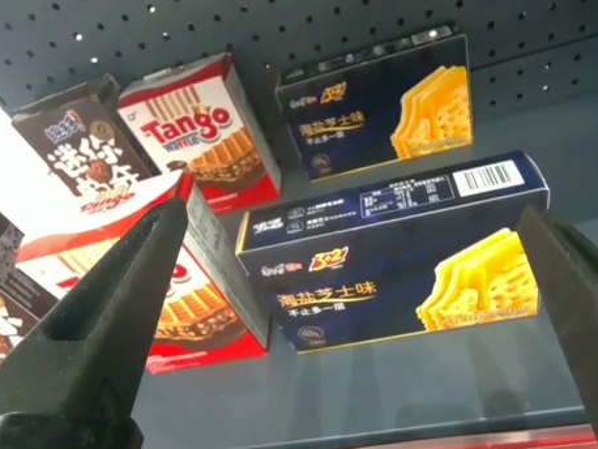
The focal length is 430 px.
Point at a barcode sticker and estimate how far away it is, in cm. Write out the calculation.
Pixel: (494, 176)
Endpoints: (456, 185), (519, 171)
Size in the image = √((519 − 456)² + (185 − 171)²) = 65 px
Physical size ≈ 3.1 cm
Depth = focal length × physical size ÷ size in the image = 430 × 3.1 ÷ 65 = 20.5 cm
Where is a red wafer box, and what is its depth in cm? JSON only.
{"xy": [212, 330], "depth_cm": 27.8}
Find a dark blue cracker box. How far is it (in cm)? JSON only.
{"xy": [384, 260], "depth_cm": 23.0}
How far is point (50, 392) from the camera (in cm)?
6.9
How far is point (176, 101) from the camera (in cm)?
34.3
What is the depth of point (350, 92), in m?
0.364
